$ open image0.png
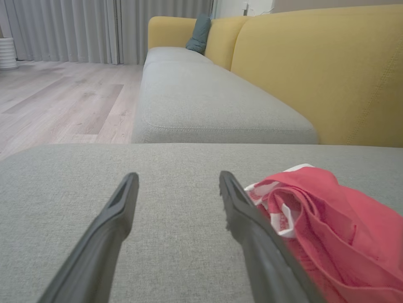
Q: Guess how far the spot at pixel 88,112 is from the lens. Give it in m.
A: 1.404 meters
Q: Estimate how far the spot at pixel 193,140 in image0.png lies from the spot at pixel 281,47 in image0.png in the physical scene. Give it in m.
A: 0.686 meters
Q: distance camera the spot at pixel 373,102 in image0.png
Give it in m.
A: 0.579 meters
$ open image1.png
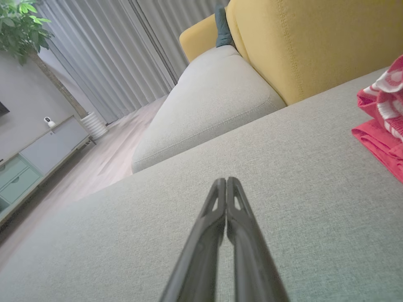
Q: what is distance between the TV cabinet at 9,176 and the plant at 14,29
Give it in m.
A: 1.943 meters
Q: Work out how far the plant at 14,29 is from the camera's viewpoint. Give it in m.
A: 2.753 meters
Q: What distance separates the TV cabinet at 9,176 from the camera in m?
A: 2.038 meters
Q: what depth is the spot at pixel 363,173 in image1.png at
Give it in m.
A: 0.192 meters
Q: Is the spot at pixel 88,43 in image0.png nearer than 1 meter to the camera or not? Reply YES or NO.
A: NO
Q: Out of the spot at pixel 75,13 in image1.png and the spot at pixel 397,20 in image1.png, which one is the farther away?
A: the spot at pixel 75,13 in image1.png
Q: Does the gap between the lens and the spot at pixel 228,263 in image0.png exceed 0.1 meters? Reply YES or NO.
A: YES
